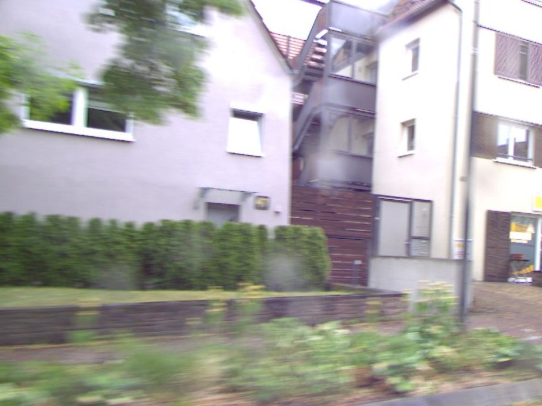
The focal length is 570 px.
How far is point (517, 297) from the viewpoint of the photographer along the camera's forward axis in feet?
39.8

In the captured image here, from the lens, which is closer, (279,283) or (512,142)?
(279,283)

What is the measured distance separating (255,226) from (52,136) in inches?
192

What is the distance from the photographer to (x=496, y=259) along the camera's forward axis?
688 inches

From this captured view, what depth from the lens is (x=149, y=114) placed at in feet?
20.0

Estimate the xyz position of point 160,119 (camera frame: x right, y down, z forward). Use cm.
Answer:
(-118, -86, 653)

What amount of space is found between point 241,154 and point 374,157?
7.74 metres

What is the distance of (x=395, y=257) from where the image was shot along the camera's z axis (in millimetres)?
15080

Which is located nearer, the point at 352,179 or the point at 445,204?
the point at 445,204

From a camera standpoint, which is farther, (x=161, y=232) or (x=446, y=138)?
(x=446, y=138)

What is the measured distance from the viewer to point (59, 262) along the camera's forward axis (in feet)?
38.0

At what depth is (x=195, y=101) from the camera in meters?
7.06

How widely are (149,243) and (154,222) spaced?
43cm

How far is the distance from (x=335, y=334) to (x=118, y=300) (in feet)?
11.0

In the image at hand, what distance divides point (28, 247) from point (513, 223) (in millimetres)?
14198

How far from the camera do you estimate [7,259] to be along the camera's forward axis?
11.3m

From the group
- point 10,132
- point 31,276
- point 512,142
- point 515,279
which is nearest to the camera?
point 31,276

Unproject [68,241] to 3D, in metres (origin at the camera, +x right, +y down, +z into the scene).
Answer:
(-3.87, 0.74, 11.71)

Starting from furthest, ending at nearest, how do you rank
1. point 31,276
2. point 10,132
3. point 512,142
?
point 512,142, point 10,132, point 31,276

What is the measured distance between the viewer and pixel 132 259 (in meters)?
12.1

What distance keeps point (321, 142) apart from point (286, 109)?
5.56 m

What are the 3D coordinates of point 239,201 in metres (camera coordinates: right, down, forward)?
(-0.74, -0.02, 14.57)

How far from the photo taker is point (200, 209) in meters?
14.2
